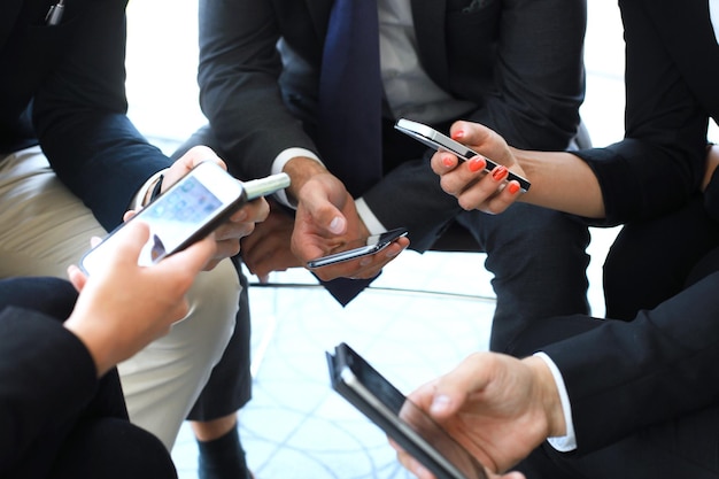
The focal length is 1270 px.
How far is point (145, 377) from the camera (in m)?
1.114
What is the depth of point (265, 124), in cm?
123.0
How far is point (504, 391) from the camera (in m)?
0.880
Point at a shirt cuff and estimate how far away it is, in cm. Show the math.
Location: (565, 408)
Opposite edges: (544, 353), (569, 452)
Size in the image = sqrt((569 - 544)^2 + (452 - 353)^2) = 102 px
Actual size ≈ 7.5 cm
Distance from the camera = focal length * actual size / size in the image = 1270 * 7.5 / 102 = 93.4 cm
